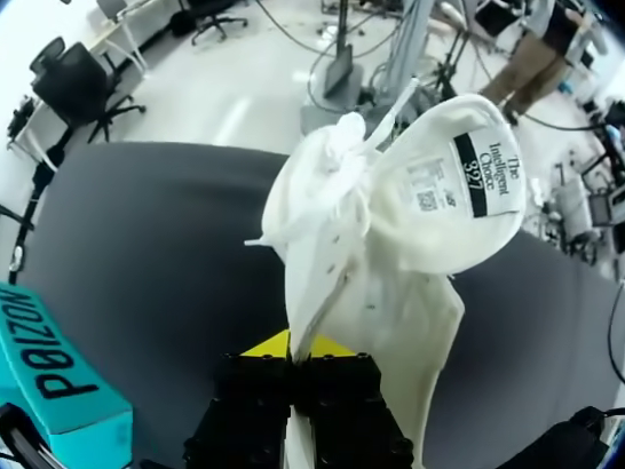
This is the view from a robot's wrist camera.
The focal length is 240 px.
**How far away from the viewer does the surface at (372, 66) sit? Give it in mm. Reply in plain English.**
The surface at (372, 66) is at a depth of 1498 millimetres.

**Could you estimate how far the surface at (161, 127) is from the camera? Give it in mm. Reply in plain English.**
The z-distance from the camera to the surface at (161, 127) is 1358 millimetres.

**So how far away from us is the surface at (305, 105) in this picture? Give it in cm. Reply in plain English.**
The surface at (305, 105) appears at a camera distance of 89.7 centimetres.

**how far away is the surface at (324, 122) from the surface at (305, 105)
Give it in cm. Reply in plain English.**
A straight line from the surface at (305, 105) to the surface at (324, 122) would be 11.0 centimetres long.

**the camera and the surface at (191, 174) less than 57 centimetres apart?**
Yes

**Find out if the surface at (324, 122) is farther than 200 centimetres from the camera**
No

